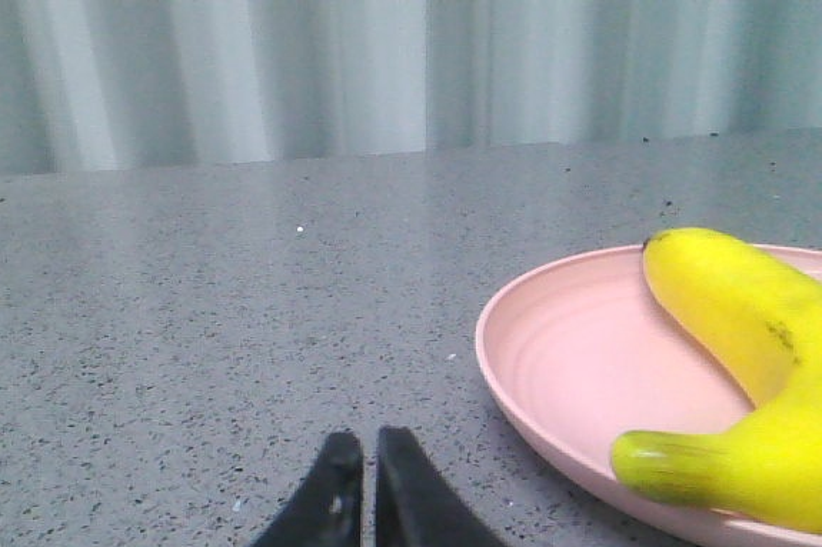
side-to-side offset of the banana @ column 744, row 303 from fingertips
1) 136 mm to the left
2) 136 mm to the right
-> 2
What's the lateral misalignment of the plate @ column 585, row 363 relative to the jaws?
1) 95 mm to the left
2) 95 mm to the right
-> 2
In the direction the gripper is pointing, how far off is the banana @ column 744, row 303?
1) 24 mm
2) 138 mm
3) 43 mm
4) 77 mm
-> 2
find the forward offset of the plate @ column 585, row 363 from the fingertips along the gripper's pointing direction
1) 102 mm
2) 37 mm
3) 171 mm
4) 61 mm
-> 3
